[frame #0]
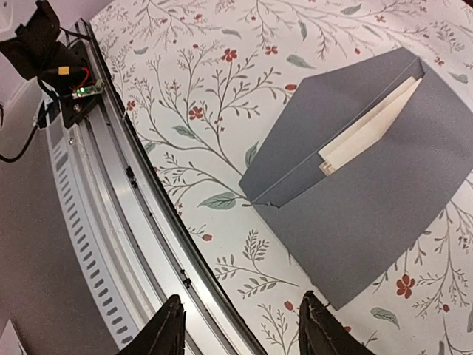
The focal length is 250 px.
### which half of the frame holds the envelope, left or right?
Right.

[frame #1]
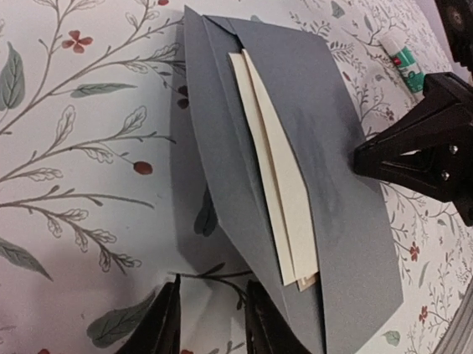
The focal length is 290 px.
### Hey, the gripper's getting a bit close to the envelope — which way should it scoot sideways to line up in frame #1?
Right.

